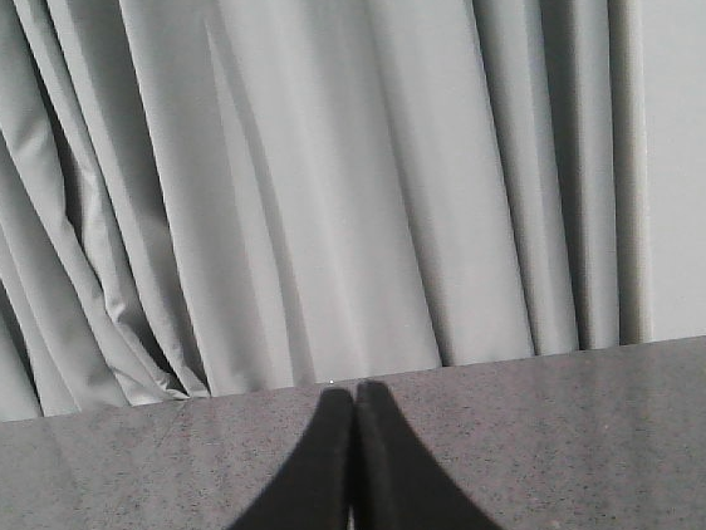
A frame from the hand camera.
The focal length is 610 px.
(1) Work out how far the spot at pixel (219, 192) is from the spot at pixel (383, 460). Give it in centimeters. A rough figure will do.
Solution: ~66cm
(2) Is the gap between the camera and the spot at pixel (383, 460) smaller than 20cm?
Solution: yes
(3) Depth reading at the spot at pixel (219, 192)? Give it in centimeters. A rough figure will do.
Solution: ~72cm
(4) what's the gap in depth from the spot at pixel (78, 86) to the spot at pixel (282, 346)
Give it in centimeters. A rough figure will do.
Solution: ~12cm
